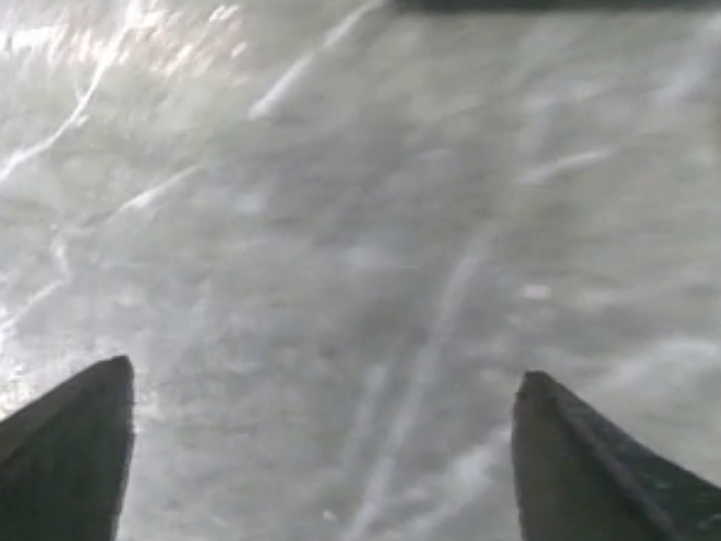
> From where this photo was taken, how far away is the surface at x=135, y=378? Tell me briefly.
Estimated at 287 mm.
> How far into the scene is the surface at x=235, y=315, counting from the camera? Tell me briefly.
Its depth is about 288 mm.
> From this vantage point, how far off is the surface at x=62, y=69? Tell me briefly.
Approximately 271 mm.
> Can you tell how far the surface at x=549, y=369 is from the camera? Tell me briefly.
I'd estimate 303 mm.
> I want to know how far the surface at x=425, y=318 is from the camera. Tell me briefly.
296 mm or so.
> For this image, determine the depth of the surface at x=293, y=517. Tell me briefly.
The depth is 300 mm.
